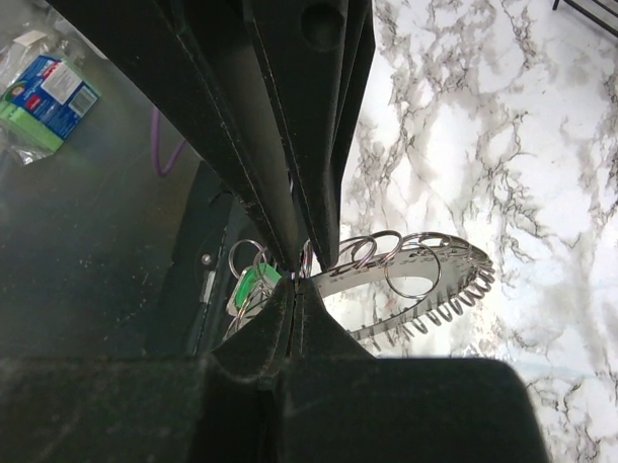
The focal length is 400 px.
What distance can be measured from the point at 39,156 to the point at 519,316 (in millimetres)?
676

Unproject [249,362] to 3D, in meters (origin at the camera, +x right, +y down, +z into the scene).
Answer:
(-0.011, 0.025, 0.075)

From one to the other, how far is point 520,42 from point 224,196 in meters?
0.397

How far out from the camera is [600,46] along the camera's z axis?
0.434m

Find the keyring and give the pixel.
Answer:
[425,267]

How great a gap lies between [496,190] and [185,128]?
0.372 meters

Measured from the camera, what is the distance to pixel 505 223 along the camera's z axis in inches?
14.95

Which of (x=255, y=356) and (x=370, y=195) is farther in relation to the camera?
(x=370, y=195)

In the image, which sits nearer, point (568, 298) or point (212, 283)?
point (568, 298)

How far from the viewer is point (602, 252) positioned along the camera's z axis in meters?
0.344

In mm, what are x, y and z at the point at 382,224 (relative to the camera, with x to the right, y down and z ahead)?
(76, -7, 413)

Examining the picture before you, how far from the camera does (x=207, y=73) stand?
0.276 ft

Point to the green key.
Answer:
(246, 286)

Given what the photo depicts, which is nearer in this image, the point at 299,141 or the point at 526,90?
the point at 299,141

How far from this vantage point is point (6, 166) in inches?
24.67

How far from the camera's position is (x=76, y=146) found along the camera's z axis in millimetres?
599

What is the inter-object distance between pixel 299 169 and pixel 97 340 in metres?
0.438

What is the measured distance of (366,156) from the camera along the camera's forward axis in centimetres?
45.5

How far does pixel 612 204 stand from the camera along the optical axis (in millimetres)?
360
